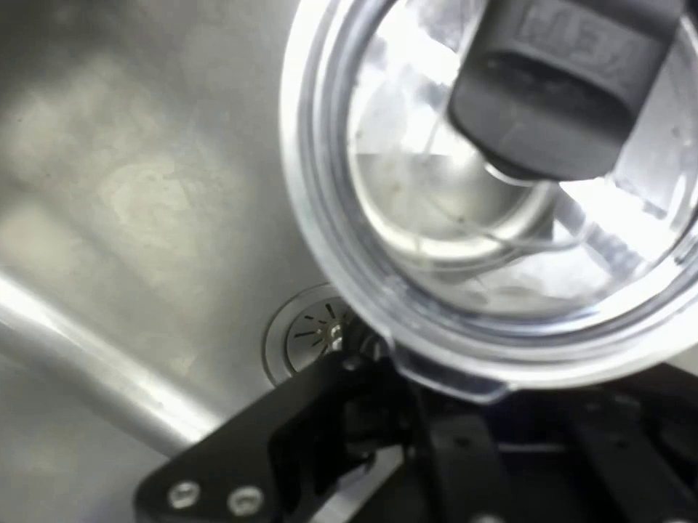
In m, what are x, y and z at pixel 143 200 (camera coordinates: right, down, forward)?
(-0.125, -0.037, 0.327)

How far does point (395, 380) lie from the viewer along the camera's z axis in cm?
12.4

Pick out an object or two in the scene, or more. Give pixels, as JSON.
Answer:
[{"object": "grey slider", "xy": [563, 95]}]

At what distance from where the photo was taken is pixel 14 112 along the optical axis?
0.964 feet

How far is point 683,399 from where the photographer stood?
4.17 inches

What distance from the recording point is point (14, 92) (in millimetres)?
289

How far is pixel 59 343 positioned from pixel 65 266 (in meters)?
0.056

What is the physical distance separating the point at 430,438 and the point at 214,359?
0.317 meters

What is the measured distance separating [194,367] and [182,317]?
0.143ft

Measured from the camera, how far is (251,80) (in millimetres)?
299

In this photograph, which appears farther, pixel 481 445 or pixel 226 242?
pixel 226 242

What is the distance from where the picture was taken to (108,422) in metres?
0.374

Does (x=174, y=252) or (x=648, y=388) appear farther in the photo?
(x=174, y=252)

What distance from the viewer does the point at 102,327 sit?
1.199 ft

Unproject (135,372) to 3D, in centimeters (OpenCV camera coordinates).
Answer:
(-15.1, 7.9, 38.2)

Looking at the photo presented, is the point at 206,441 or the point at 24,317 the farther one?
the point at 24,317

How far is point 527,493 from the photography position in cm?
8.4

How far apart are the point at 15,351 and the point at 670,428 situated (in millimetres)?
366
